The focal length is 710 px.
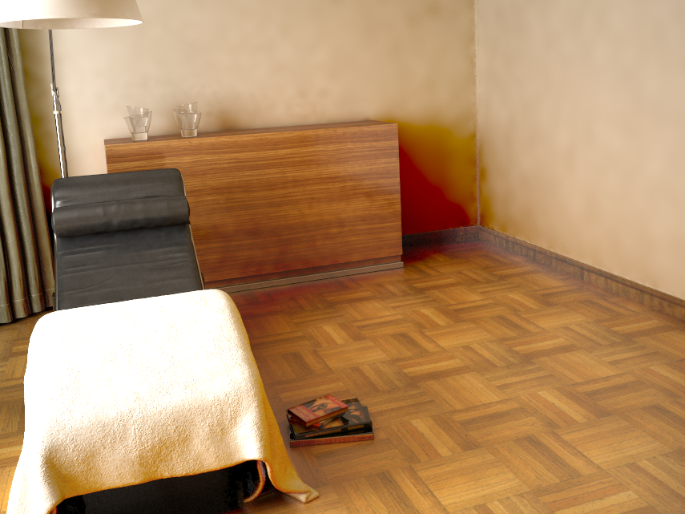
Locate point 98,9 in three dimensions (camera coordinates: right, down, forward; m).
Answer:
(-0.74, -0.75, 2.09)

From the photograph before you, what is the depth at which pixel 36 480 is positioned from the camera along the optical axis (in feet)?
5.97

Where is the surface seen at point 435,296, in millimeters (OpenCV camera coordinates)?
(503, 209, 3857)

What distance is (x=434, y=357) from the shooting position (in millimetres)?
3069

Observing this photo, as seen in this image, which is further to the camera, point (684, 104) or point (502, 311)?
point (502, 311)

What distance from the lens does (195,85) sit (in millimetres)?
4188

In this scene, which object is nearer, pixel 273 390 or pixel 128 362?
pixel 128 362

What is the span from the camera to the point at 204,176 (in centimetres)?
390

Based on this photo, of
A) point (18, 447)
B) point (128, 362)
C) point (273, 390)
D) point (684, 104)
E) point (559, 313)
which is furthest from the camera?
point (559, 313)

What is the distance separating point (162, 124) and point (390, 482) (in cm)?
275

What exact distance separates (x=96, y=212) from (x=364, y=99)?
6.90 ft

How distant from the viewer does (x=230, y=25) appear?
13.7 feet

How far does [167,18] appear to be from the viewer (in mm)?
4046

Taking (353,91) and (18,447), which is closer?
(18,447)

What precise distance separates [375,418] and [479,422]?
14.3 inches

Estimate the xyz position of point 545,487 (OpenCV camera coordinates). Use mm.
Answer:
(592, 664, 2124)

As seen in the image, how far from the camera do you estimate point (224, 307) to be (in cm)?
229

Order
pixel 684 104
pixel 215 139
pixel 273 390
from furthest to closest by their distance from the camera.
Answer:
pixel 215 139
pixel 684 104
pixel 273 390

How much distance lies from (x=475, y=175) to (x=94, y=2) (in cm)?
332

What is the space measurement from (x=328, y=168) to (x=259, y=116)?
0.61m

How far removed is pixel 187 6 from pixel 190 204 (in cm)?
120

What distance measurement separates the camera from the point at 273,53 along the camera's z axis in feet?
14.1

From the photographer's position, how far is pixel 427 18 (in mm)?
4562
